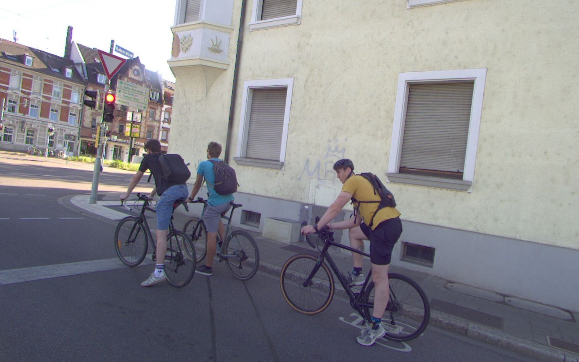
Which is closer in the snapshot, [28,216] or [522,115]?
[522,115]

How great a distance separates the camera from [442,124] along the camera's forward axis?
21.0ft

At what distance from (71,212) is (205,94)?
14.6ft

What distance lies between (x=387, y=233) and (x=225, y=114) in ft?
22.2

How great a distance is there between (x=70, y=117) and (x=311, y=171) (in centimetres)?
5879

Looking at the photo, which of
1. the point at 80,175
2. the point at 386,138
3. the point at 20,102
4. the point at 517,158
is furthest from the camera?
the point at 20,102

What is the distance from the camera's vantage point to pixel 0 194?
10.1 m

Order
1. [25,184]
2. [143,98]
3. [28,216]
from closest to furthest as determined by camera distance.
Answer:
[28,216]
[143,98]
[25,184]

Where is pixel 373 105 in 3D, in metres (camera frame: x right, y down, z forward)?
(1.71, -1.48, 7.01)

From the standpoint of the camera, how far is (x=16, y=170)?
1799cm

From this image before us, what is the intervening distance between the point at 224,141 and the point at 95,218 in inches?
139

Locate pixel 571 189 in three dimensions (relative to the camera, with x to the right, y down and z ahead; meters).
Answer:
(4.36, 0.13, 5.19)

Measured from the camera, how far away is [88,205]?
396 inches

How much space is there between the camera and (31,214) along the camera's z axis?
7902 millimetres

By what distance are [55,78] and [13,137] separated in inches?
385

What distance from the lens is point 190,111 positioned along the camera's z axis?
10086 mm

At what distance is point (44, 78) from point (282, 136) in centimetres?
5699

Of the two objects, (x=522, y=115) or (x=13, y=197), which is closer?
(x=522, y=115)

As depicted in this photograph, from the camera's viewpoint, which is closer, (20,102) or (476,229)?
(476,229)

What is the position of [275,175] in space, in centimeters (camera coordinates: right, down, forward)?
(-32, -13, 828)

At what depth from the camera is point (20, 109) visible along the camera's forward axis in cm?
4949

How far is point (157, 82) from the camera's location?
69409 mm

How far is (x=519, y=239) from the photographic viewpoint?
551 cm
